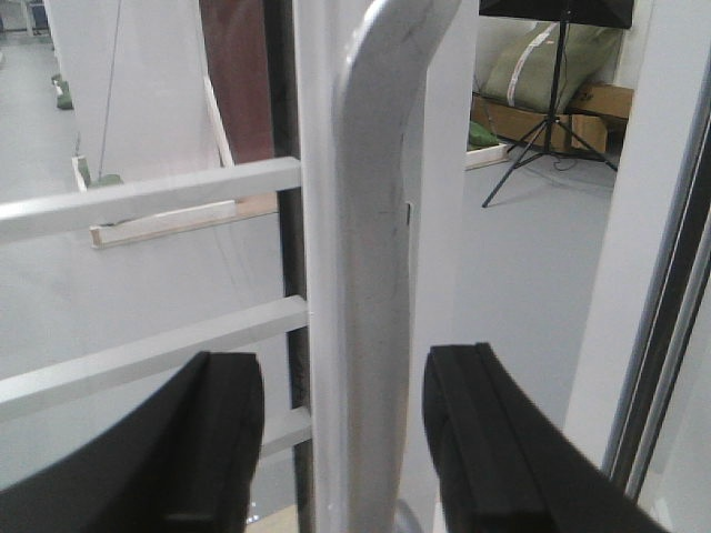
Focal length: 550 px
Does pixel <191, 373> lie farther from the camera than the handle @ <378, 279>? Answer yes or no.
no

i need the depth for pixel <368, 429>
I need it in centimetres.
~24.2 cm

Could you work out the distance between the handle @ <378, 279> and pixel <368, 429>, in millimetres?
~73 mm

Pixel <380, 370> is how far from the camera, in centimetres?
~22.6 cm

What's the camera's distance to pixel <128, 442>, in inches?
~3.2 in

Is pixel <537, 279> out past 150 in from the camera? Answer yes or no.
no

